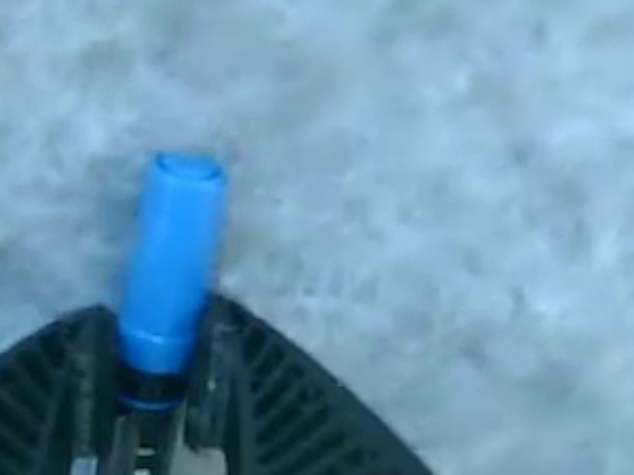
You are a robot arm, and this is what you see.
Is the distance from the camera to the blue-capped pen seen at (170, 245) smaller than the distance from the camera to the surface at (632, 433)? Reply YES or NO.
YES

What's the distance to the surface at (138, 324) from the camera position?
Estimated at 11.3cm.

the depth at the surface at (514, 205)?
That's 11.9cm.

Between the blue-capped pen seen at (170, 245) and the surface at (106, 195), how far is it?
Just about 1.0cm.

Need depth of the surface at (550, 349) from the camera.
About 13.0cm.

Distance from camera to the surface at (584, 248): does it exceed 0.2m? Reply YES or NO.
NO

